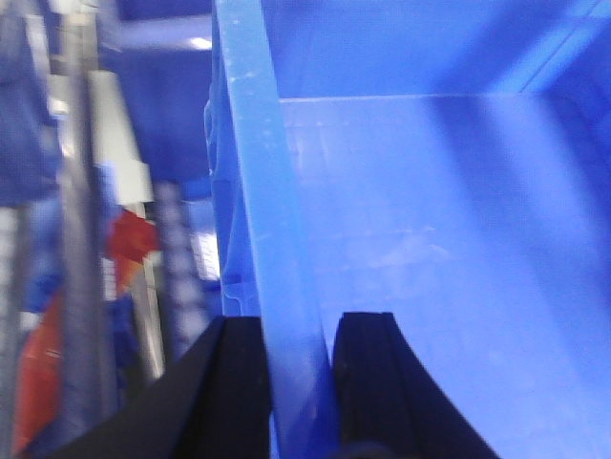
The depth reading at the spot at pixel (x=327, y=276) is 29 centimeters.
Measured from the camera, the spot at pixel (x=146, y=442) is 7 centimeters away.
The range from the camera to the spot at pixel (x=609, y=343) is 30 centimeters.
